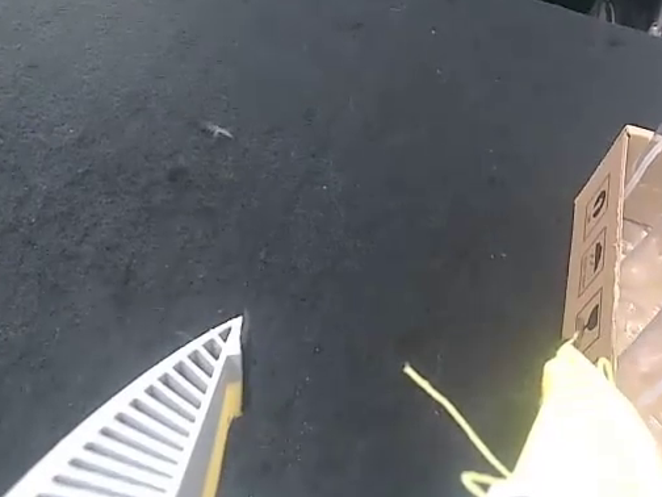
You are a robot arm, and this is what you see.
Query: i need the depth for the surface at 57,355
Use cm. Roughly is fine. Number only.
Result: 23
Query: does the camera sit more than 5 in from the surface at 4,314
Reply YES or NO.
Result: YES
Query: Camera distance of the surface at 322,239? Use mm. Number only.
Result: 267
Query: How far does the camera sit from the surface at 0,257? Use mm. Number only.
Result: 243
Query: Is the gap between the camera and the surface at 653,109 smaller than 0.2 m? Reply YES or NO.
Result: NO
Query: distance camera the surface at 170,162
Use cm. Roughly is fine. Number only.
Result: 28
